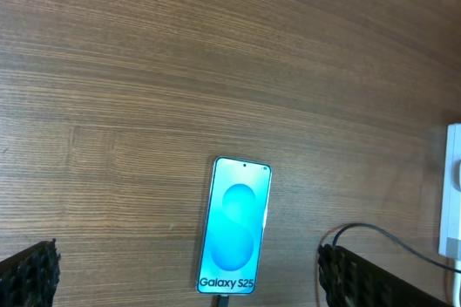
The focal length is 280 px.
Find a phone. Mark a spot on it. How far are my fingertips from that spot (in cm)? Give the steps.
Where the fingertips would meet: pixel (192, 257), depth ~ 9.5 cm
Phone: pixel (241, 178), depth ~ 30.9 cm
Ahead = object depth - fingertip depth = 30.9 - 9.5 = 21.4 cm
Right of the fingertips ~ 5.2 cm
Down from the fingertips ~ -1.1 cm
Distance = sqrt(ahead**2 + right**2 + down**2) = sqrt(21.4**2 + 5.2**2 + (-1.1)**2) = 22.1 cm
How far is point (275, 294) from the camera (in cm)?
33.1
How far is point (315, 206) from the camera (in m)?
0.35
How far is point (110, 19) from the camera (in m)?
0.28
